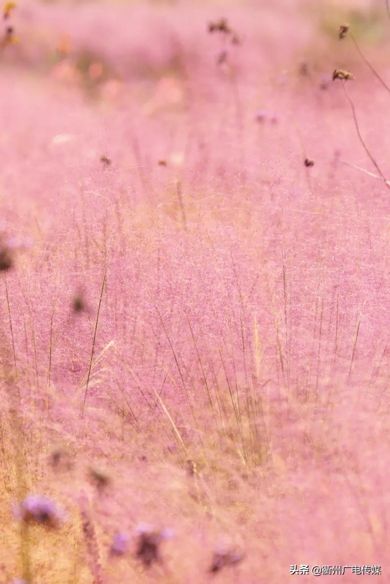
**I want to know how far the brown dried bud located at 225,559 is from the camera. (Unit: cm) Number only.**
82.0

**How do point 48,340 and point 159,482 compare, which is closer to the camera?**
point 159,482

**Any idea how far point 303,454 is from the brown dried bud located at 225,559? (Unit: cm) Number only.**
16.6

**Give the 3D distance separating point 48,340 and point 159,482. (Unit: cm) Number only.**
24.9

